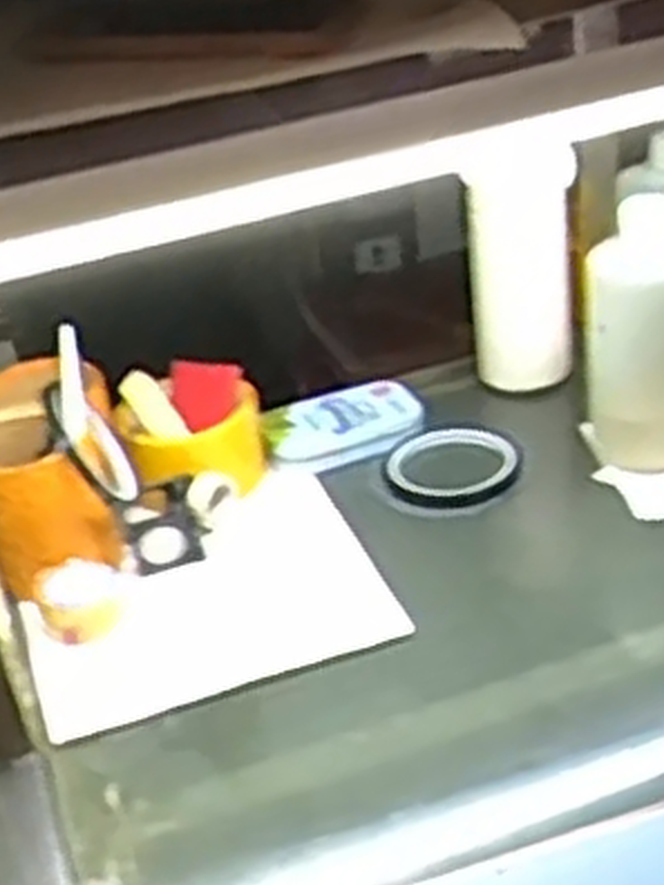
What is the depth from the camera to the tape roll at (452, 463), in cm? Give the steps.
Edges: (382, 467), (521, 467)
Actual size parallel to the image plane: about 9.4 cm
Size in pixels = 521 - 382 = 139 px
Focal length: about 1340 px
Distance = focal length * actual size / size in pixels = 1340 * 9.4 / 139 = 90.6 cm
